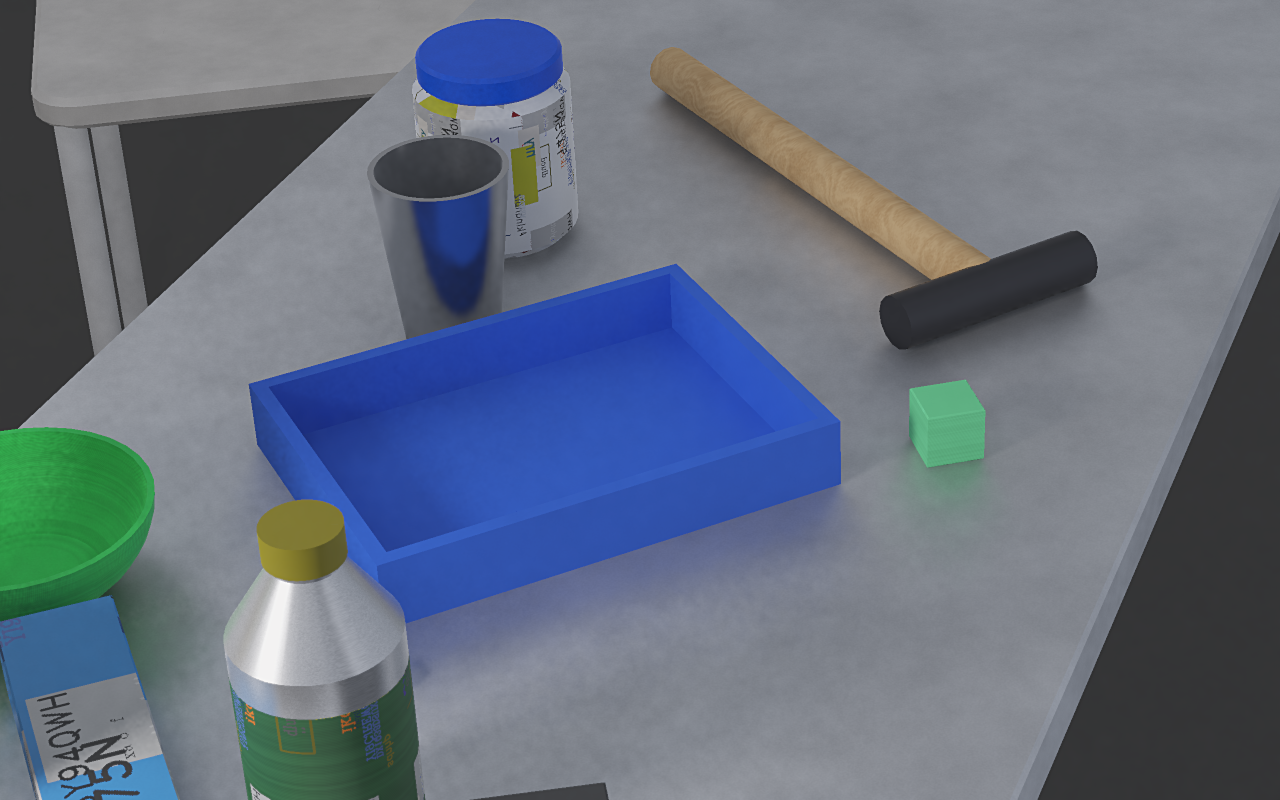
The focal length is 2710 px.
- the hammer at pixel <885, 217> z-depth: 1.35 metres
- the surface at <538, 423> vs the bottle at pixel <320, 669> depth delta: 0.31 metres
- extra depth of the jar at pixel <510, 112> over the surface at <588, 547>: 0.18 metres
- the surface at <205, 404> distance from lens: 1.27 metres
- the cup at pixel <443, 233> distance from viewpoint: 1.25 metres
